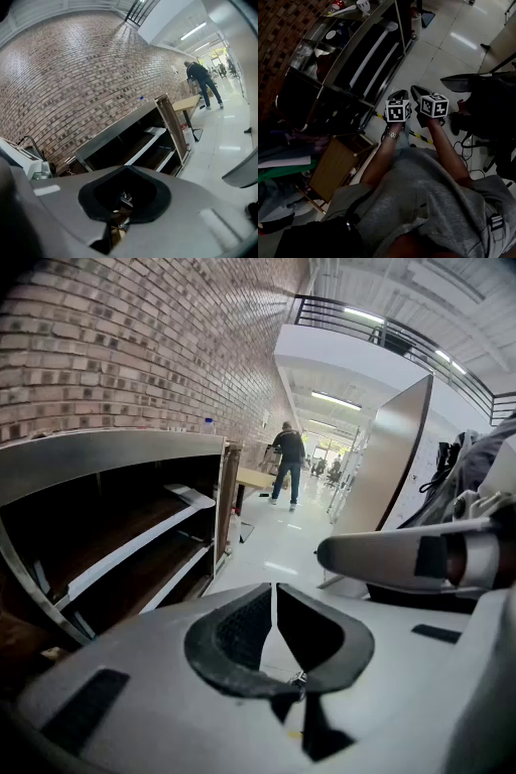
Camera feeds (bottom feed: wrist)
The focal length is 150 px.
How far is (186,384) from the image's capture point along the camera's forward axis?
796mm

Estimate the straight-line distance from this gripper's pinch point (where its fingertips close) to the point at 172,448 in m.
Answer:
0.449

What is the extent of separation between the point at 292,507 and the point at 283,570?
1729mm

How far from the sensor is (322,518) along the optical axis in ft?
9.368

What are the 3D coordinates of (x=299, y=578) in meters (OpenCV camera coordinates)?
(0.404, 0.627, 1.403)

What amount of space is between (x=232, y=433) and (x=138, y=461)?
5.247ft

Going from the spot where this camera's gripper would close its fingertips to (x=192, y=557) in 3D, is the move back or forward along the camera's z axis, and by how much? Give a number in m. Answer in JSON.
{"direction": "forward", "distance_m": 0.663}

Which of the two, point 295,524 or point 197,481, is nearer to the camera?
point 197,481

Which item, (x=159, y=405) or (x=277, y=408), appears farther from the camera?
(x=277, y=408)

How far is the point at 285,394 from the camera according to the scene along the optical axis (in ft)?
10.287

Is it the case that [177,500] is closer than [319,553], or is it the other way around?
[319,553]

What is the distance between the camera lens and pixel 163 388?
2.183 feet

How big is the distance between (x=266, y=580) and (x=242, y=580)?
22.1 cm

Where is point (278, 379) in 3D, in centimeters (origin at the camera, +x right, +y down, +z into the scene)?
(34.3, -265.3, 232.0)

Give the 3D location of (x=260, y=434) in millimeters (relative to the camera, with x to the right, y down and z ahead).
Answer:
(27, -1481, 2572)

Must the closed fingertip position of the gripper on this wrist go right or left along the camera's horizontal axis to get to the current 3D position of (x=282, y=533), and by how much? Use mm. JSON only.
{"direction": "right", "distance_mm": 324}

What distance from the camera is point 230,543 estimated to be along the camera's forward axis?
1.390 meters

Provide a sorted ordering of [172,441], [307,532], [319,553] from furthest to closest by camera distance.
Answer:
[307,532]
[172,441]
[319,553]

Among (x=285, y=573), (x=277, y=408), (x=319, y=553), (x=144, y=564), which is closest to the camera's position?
(x=319, y=553)

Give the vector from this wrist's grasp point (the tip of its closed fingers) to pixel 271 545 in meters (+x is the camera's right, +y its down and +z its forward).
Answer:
(0.142, 0.309, 1.697)

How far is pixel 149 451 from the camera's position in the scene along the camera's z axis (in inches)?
12.49

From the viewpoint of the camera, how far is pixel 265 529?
82.64 inches

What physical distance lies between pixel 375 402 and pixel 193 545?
183.66 inches

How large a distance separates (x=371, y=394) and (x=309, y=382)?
1.572 metres

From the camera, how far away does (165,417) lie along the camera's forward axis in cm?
78.9

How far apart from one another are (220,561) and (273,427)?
316.0 centimetres

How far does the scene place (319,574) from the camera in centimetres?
148.7
